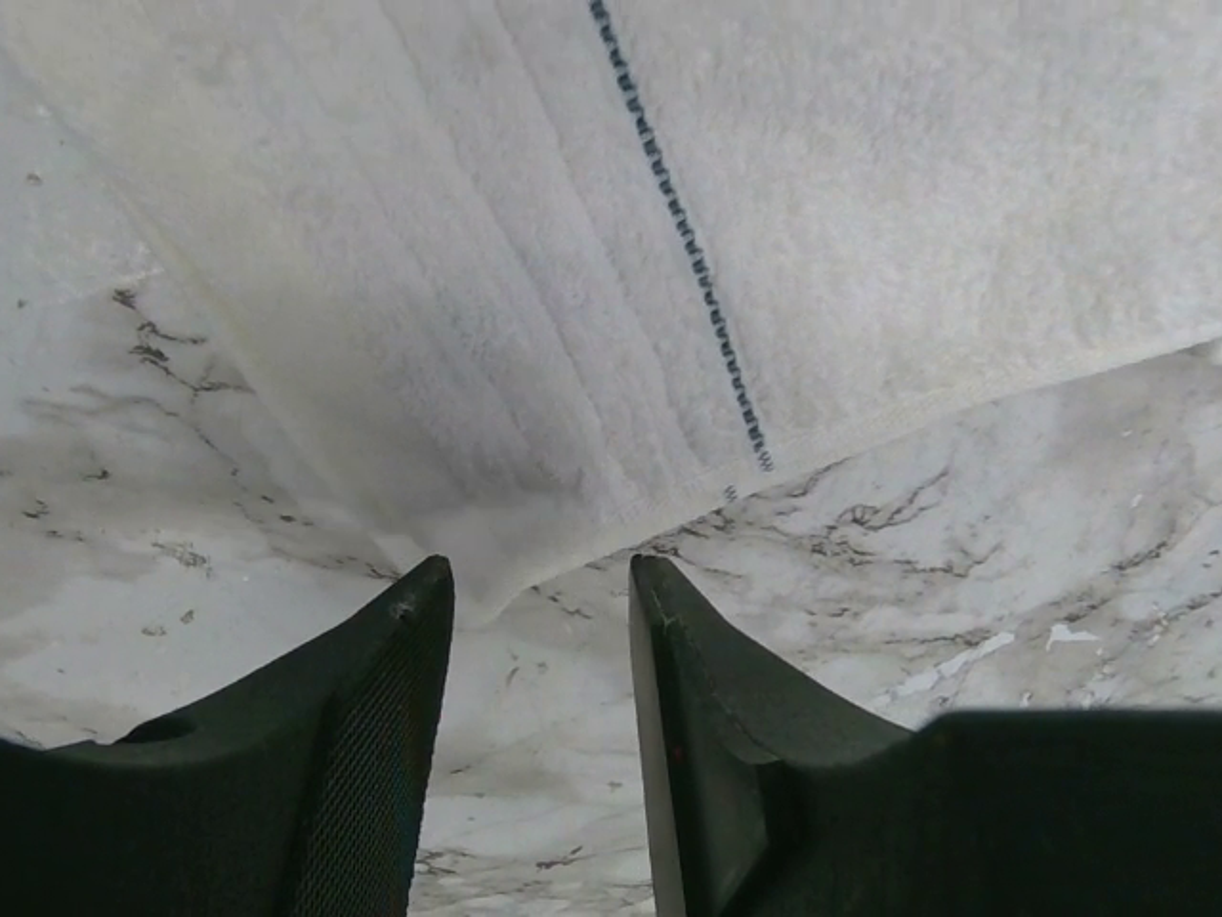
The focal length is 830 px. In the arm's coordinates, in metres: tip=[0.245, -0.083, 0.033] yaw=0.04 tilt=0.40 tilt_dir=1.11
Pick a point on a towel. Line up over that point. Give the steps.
Towel: pixel (610, 249)
Going straight down, the gripper lands at: (519, 500)
Gap right in the image ≈ 0.018 m
Gap up in the image ≈ 0.051 m
Image right, in the arm's axes = (cos(yaw), sin(yaw)) = (cos(0.04), sin(0.04)) = (0.999, 0.040)
Image up, in the arm's axes = (-sin(yaw), cos(yaw)) = (-0.040, 0.999)
Move = gap right × image right + gap up × image up = 0.018 × (0.999, 0.040) + 0.051 × (-0.040, 0.999) = (0.016, 0.052) m
New position = tip + move = (0.245, -0.083) + (0.016, 0.052) = (0.261, -0.031) m
Distance to move = √(0.016² + 0.052²) = 0.054 m
Lined up to begin with (within 0.02 m)? 0.054 ≥ 0.02, so no
